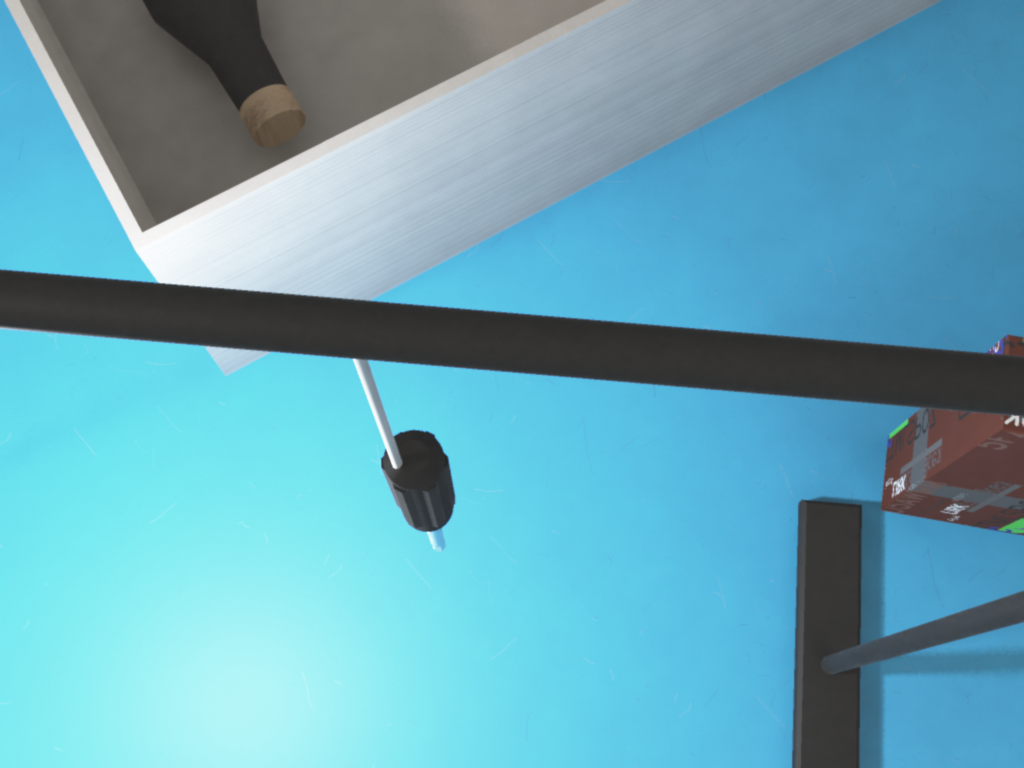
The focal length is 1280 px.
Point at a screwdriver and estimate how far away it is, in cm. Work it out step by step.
Pixel: (422, 483)
Edges: (395, 502), (451, 479)
Size in the image = √((451 − 395)² + (502 − 479)²) = 61 px
Actual size ≈ 1.4 cm
Distance = focal length × actual size / size in the image = 1280 × 1.4 / 61 = 29.4 cm
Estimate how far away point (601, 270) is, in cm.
68.3
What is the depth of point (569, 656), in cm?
62.6
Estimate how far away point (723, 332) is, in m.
0.185
